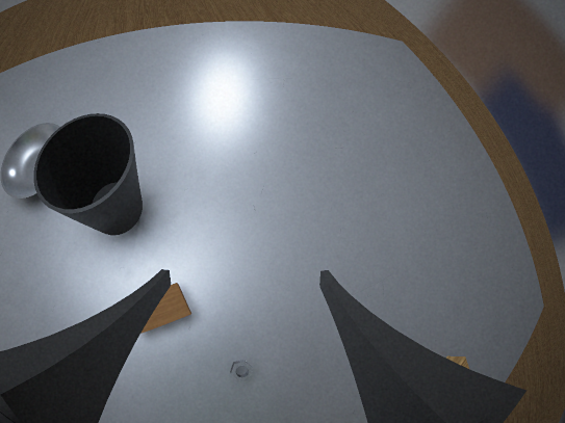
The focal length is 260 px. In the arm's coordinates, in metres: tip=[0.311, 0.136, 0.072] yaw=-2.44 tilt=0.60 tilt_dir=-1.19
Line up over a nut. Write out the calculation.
Nut: at (246, 374)
Where the gripper would land if lowered straight down: (225, 292)
Error right in the image ≈ 0.019 m
Error up in the image ≈ -0.084 m
Image right, in the arm's axes = (cos(yaw), sin(yaw)) = (cos(-2.44), sin(-2.44)) = (-0.764, -0.645)
Image up, in the arm's axes = (-sin(yaw), cos(yaw)) = (0.645, -0.764)
Move = error right · image right + error up · image up = 0.019 · (-0.764, -0.645) + (-0.084) · (0.645, -0.764) = (-0.069, 0.052) m
New position = tip + move = (0.311, 0.136) + (-0.069, 0.052) = (0.242, 0.188) m
Distance to move = √((-0.069)² + 0.052²) = 0.086 m
Lined up before moving (within 0.02 m)? 0.086 ≥ 0.02, so no
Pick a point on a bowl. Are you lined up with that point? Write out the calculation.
Bowl: at (24, 160)
Where the gripper would land if lowered straight down: (225, 292)
Error right in the image ≈ -0.288 m
Error up in the image ≈ 0.128 m
Image right, in the arm's axes = (cos(yaw), sin(yaw)) = (cos(-2.44), sin(-2.44)) = (-0.764, -0.645)
Image up, in the arm's axes = (-sin(yaw), cos(yaw)) = (0.645, -0.764)
Move = error right · image right + error up · image up = -0.288 · (-0.764, -0.645) + 0.128 · (0.645, -0.764) = (0.303, 0.088) m
New position = tip + move = (0.311, 0.136) + (0.303, 0.088) = (0.614, 0.224) m
Distance to move = √(0.303² + 0.088²) = 0.316 m
Lined up (within 0.02 m)? 0.316 ≥ 0.02, so no
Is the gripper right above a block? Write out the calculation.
Block: at (169, 309)
Where the gripper would land if lowered straight down: (225, 292)
Error right in the image ≈ -0.054 m
Error up in the image ≈ -0.020 m
Image right, in the arm's axes = (cos(yaw), sin(yaw)) = (cos(-2.44), sin(-2.44)) = (-0.764, -0.645)
Image up, in the arm's axes = (-sin(yaw), cos(yaw)) = (0.645, -0.764)
Move = error right · image right + error up · image up = -0.054 · (-0.764, -0.645) + (-0.020) · (0.645, -0.764) = (0.028, 0.050) m
New position = tip + move = (0.311, 0.136) + (0.028, 0.050) = (0.339, 0.186) m
Distance to move = √(0.028² + 0.050²) = 0.057 m
Lined up (within 0.02 m)? 0.057 ≥ 0.02, so no
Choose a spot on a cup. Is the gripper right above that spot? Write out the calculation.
Cup: at (91, 174)
Where the gripper would land if lowered straight down: (225, 292)
Error right in the image ≈ -0.153 m
Error up in the image ≈ 0.103 m
Image right, in the arm's axes = (cos(yaw), sin(yaw)) = (cos(-2.44), sin(-2.44)) = (-0.764, -0.645)
Image up, in the arm's axes = (-sin(yaw), cos(yaw)) = (0.645, -0.764)
Move = error right · image right + error up · image up = -0.153 · (-0.764, -0.645) + 0.103 · (0.645, -0.764) = (0.183, 0.020) m
New position = tip + move = (0.311, 0.136) + (0.183, 0.020) = (0.494, 0.156) m
Distance to move = √(0.183² + 0.020²) = 0.184 m
Lined up (within 0.02 m)? 0.184 ≥ 0.02, so no
